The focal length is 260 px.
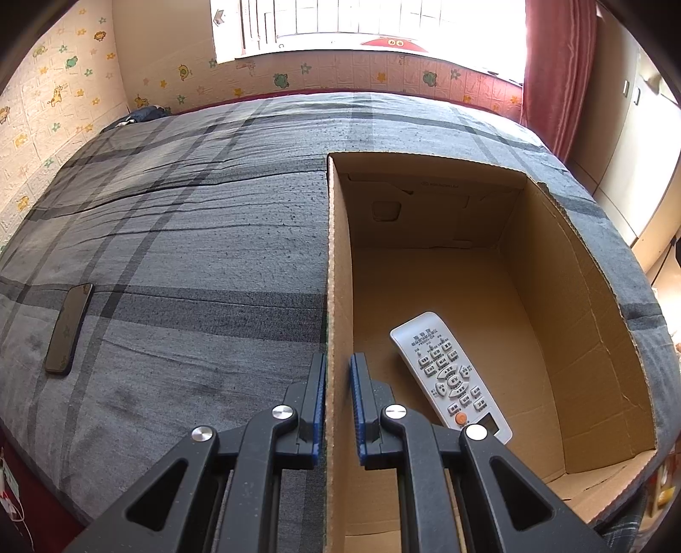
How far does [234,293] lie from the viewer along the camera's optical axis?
0.849ft

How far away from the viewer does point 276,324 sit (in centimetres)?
23.6

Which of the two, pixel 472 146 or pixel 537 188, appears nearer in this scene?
pixel 537 188

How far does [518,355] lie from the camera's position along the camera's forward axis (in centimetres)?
20.4

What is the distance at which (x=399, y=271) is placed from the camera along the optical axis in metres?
0.269

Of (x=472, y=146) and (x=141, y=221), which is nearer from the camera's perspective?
(x=141, y=221)

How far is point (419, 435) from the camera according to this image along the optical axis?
66mm

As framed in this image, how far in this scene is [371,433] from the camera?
7.3 centimetres

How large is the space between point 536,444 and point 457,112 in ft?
2.882

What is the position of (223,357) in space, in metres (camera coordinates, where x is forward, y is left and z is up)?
(0.215, 0.100, -0.057)

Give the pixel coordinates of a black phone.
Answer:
(68, 330)

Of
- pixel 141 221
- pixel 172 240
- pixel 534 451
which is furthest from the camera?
pixel 141 221

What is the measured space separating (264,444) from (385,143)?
0.553m

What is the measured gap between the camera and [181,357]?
21.3 centimetres

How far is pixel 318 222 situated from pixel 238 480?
0.992 ft

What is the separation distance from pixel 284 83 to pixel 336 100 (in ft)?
1.837

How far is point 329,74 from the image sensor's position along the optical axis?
0.889 m

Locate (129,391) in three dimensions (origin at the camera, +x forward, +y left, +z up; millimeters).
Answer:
(185, 203, -95)
